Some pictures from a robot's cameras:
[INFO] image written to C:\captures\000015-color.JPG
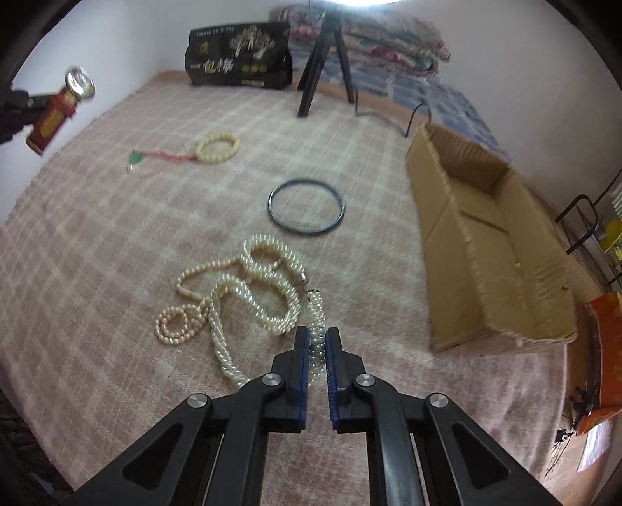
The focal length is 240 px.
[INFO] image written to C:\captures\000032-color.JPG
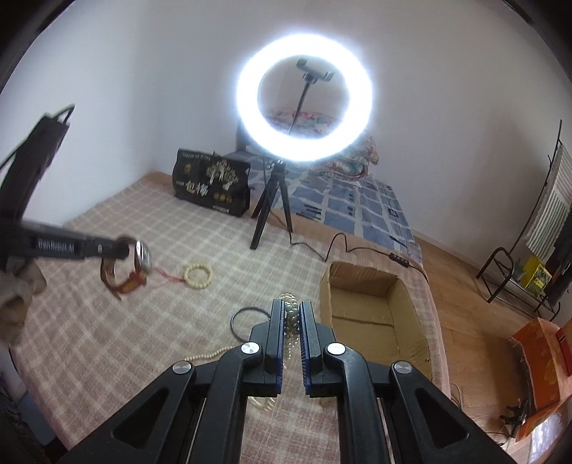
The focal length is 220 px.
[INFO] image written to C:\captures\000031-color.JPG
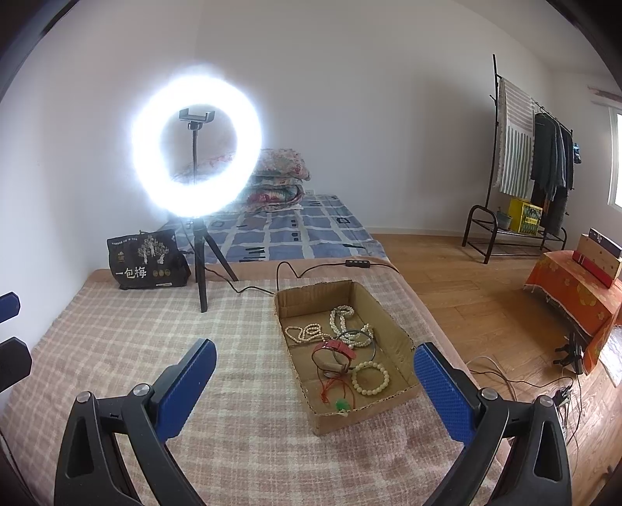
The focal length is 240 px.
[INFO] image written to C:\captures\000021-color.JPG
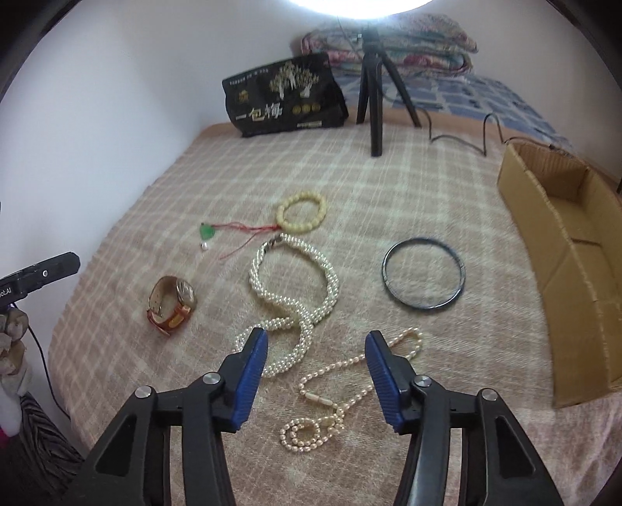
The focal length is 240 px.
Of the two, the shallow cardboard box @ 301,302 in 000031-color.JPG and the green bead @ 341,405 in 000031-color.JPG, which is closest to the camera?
The green bead.

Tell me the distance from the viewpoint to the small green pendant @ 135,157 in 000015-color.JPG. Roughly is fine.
22 cm.

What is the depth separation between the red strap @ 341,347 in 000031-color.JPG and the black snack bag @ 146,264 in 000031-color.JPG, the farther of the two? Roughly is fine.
19 cm.

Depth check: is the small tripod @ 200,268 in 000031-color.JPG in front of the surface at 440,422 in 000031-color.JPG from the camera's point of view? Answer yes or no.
No.

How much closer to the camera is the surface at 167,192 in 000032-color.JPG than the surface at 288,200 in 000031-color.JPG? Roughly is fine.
61 cm.

